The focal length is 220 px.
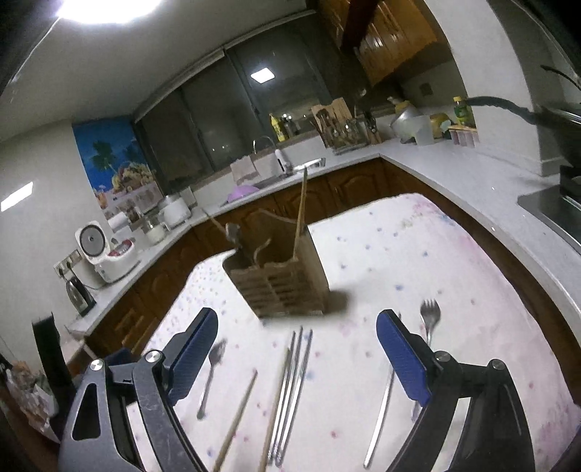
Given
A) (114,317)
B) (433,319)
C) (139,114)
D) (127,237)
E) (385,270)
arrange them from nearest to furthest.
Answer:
(433,319)
(385,270)
(114,317)
(127,237)
(139,114)

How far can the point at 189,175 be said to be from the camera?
211.4 centimetres

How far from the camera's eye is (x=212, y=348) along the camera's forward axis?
1.275 feet

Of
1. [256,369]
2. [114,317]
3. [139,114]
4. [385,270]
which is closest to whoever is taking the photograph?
[256,369]

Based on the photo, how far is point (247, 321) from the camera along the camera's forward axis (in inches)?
16.79

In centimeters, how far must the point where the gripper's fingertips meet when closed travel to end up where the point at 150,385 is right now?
9.1

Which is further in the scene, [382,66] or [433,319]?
[382,66]

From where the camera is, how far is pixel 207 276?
2.263 feet

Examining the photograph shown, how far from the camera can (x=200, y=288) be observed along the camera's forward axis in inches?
25.16

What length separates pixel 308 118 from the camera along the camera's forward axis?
1707 mm

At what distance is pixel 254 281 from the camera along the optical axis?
36.9cm

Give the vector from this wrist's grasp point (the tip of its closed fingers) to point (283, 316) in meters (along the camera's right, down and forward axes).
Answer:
(-0.022, 0.087, 0.273)

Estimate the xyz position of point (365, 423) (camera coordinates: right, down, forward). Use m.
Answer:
(0.078, 0.194, 0.183)

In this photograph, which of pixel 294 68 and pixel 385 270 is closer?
pixel 385 270

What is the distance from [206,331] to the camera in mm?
97

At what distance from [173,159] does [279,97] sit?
1.299m

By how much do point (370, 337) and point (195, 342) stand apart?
10.45 inches

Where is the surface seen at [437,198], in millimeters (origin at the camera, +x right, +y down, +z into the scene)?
(409, -148, 540)

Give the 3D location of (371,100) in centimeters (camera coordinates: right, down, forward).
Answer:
(65.6, -127.7, 152.2)

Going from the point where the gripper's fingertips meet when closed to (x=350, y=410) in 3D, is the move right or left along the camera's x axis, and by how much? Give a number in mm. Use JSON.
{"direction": "right", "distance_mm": 63}

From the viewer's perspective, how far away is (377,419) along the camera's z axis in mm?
181

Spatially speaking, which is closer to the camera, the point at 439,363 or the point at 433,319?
the point at 439,363

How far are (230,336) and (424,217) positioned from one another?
0.507 m

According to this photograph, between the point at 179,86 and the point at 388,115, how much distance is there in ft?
6.767

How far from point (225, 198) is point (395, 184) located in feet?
4.616

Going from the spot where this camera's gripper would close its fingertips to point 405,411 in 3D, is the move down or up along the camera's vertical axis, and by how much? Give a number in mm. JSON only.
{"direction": "down", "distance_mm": 142}

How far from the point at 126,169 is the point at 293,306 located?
7.712 ft
